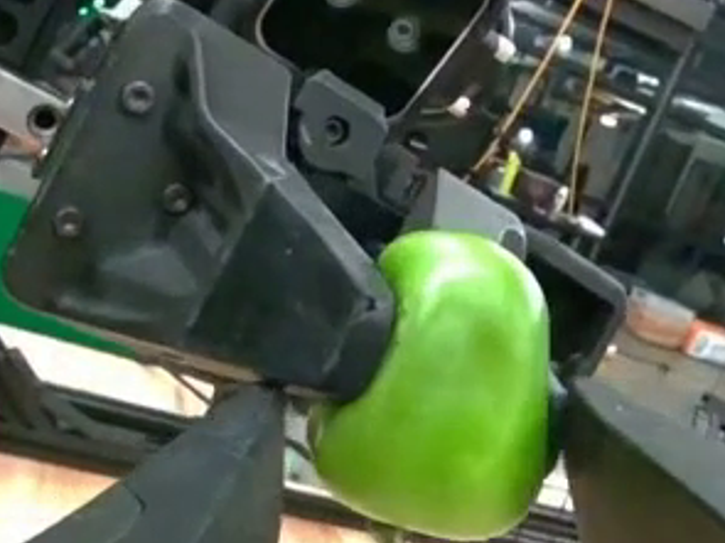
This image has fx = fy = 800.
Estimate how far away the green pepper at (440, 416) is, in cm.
10.4
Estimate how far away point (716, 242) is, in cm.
512.1
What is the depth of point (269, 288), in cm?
10.5
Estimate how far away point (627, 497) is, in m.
0.091
